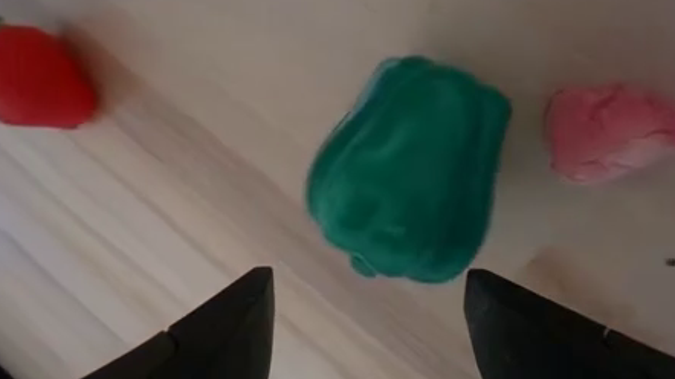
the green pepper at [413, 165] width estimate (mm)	40
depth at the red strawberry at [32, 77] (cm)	18.0
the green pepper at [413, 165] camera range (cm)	10.5
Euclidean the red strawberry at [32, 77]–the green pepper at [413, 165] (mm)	153
